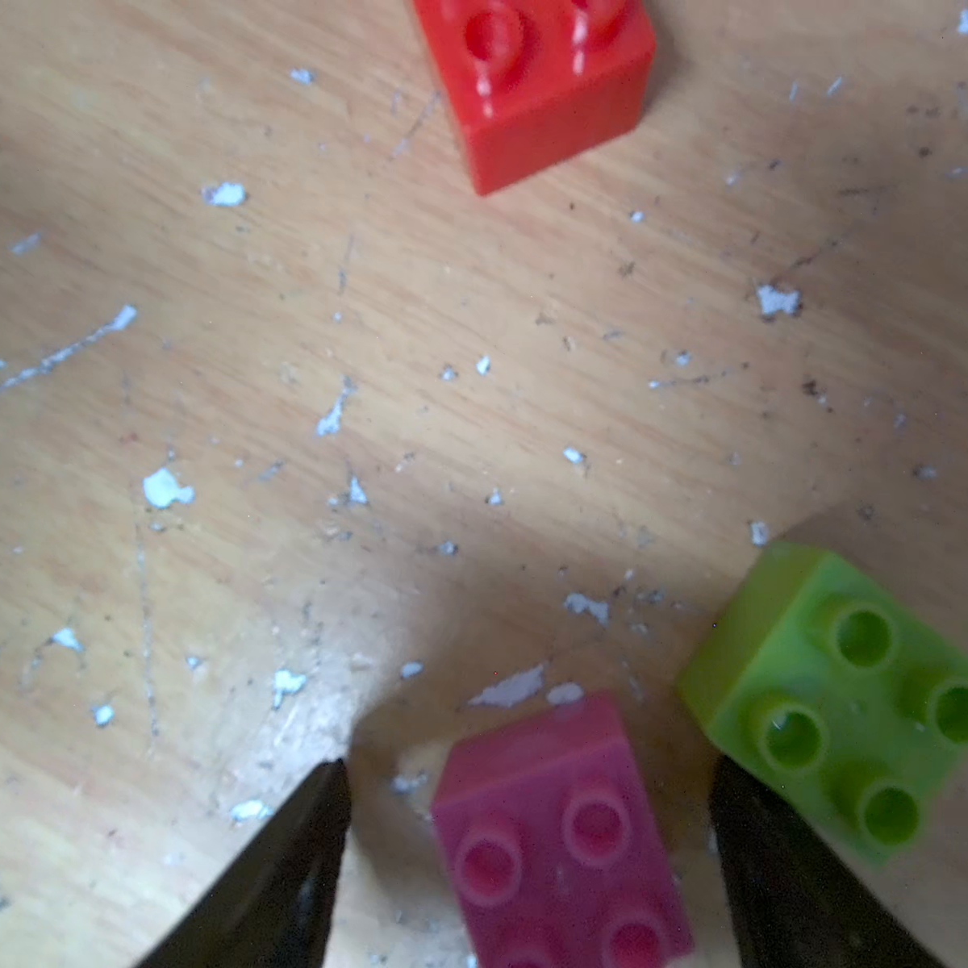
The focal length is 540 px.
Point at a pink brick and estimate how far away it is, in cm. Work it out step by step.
Position in the image: (557, 839)
Edges: (454, 887), (654, 822)
Span in pixels = √((654 - 454)² + (887 - 822)²) = 210 px
Actual span ≈ 3.0 cm
Depth = focal length × actual span / span in pixels = 540 × 3.0 / 210 = 7.7 cm
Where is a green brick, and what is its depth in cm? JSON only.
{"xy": [837, 695], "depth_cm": 7.9}
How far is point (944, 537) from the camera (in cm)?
9.7
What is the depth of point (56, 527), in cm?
10.3
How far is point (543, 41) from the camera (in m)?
0.082
